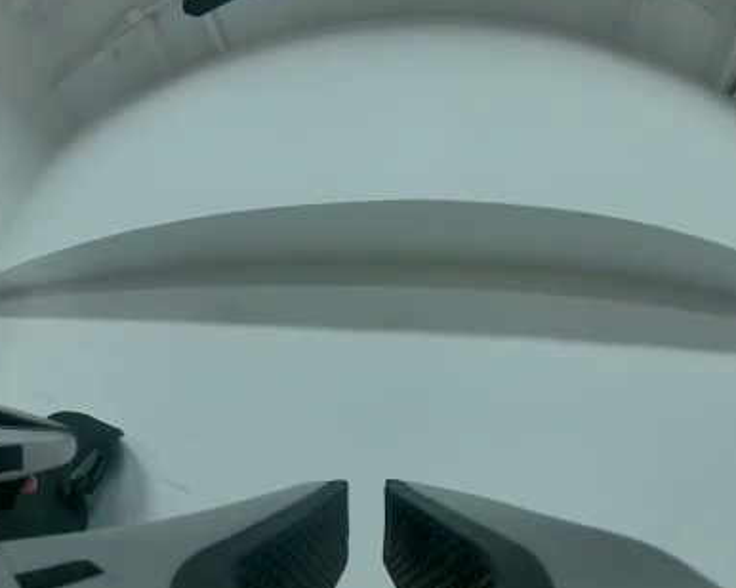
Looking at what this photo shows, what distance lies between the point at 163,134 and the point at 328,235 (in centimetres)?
84.3

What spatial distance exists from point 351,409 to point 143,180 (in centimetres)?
78.9

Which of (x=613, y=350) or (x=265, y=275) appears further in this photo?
(x=265, y=275)

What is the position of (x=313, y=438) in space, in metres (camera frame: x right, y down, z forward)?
(-0.090, 0.235, 0.429)

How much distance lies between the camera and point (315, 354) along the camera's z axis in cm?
50.9

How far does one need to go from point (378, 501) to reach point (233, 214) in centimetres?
54.8

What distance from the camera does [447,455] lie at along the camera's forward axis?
0.387 metres

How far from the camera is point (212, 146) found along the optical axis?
25.85 inches

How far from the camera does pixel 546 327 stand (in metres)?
0.474

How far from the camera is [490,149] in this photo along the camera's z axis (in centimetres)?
49.5

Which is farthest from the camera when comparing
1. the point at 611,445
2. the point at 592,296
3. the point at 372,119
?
the point at 372,119

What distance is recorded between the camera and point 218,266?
655mm

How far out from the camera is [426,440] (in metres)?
0.404

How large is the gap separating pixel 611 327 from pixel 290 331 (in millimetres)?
624

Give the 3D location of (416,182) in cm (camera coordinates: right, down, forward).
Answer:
(7.9, -18.3, 46.1)

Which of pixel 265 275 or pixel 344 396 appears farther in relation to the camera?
pixel 265 275

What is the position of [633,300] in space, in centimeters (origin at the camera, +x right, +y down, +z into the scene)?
(55.4, -0.5, 47.7)

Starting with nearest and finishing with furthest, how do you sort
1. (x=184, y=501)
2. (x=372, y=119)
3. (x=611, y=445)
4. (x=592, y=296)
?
(x=611, y=445) → (x=184, y=501) → (x=592, y=296) → (x=372, y=119)

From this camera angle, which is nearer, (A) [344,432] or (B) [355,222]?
(A) [344,432]

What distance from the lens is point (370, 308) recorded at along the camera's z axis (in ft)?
1.778

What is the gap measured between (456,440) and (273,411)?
313mm

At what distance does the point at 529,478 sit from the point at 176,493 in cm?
62.0

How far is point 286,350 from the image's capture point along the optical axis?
52.1 centimetres
